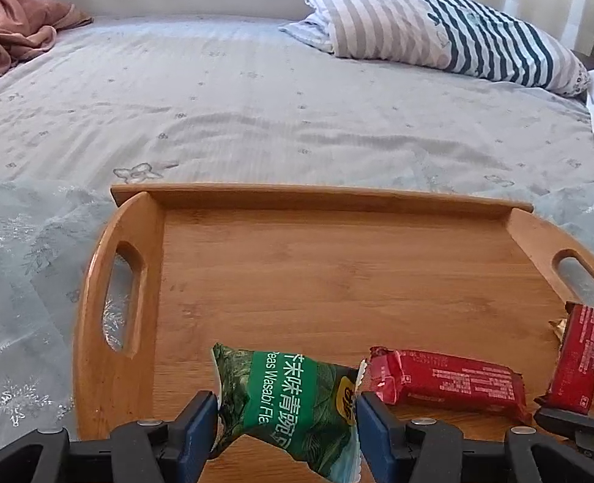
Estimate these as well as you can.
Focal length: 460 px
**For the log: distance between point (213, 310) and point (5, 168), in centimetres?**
approx. 30.7 cm

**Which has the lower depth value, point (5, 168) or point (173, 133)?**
point (5, 168)

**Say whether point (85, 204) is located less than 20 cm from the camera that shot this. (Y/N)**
N

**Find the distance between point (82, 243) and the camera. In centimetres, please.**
approx. 25.8 cm

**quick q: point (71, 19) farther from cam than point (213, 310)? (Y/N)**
Y

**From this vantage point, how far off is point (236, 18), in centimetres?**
approx. 134.6 cm

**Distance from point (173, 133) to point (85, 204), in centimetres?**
approx. 18.9 cm

